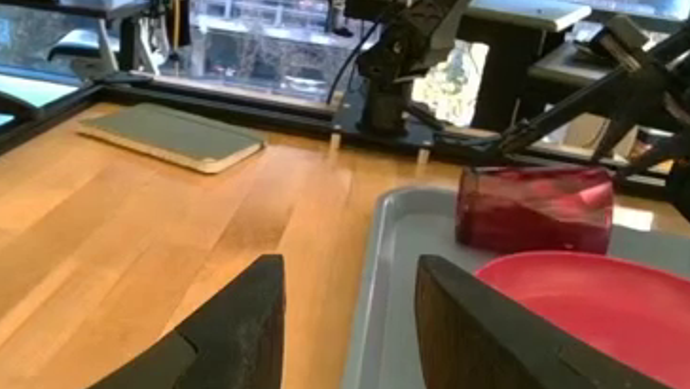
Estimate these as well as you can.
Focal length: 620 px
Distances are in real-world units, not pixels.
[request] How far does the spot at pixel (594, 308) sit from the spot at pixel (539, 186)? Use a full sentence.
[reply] The actual distance between the spot at pixel (539, 186) and the spot at pixel (594, 308) is close to 11.6 cm.
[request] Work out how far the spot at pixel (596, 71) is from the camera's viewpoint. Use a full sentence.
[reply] As far as I can tell, the spot at pixel (596, 71) is 118.9 cm from the camera.
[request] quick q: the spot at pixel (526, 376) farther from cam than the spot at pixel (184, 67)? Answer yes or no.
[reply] No
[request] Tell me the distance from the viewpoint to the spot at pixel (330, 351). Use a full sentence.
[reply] The spot at pixel (330, 351) sits 38.6 cm from the camera.
